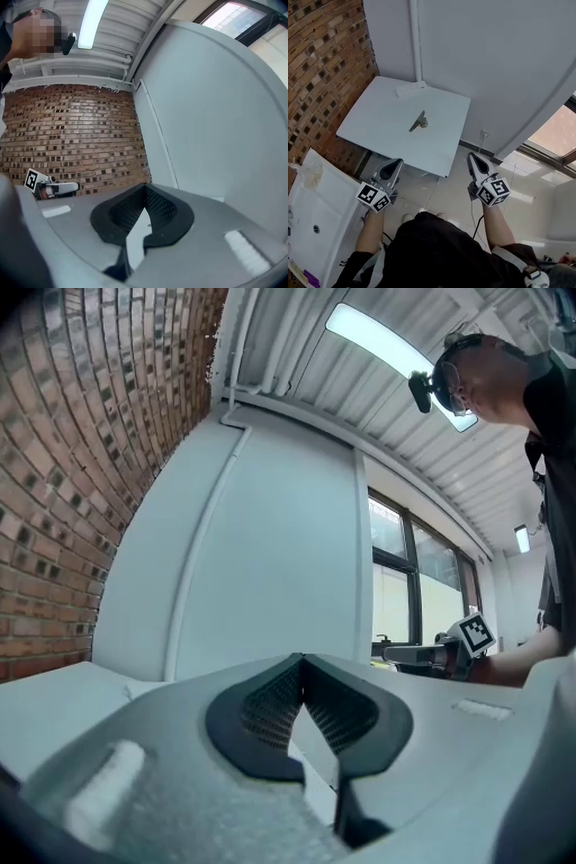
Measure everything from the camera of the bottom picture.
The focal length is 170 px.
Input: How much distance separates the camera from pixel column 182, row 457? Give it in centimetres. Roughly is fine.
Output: 81 cm
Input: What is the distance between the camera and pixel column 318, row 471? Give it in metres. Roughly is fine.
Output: 1.11 m
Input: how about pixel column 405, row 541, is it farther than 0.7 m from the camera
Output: yes
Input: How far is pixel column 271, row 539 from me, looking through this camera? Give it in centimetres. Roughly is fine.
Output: 87 cm
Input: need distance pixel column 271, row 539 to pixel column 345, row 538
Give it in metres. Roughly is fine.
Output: 0.48 m
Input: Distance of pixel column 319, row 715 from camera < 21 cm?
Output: yes
